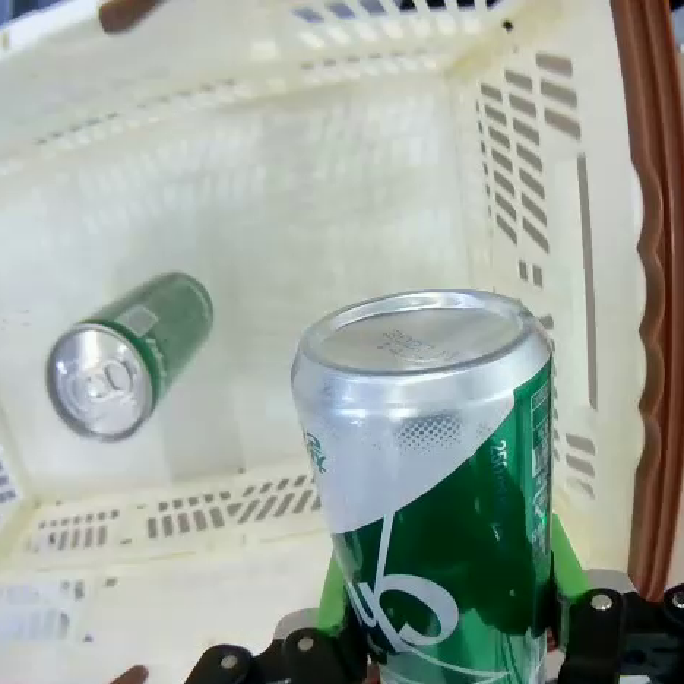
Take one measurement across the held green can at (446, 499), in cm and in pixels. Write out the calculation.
Actual span ≈ 4.3 cm
Endpoints: (325, 511), (551, 489)
Apparent span = √((551 − 325)² + (511 − 489)²) = 227 px
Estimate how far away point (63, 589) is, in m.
0.23
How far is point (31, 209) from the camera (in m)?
0.26
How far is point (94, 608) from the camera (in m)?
0.22
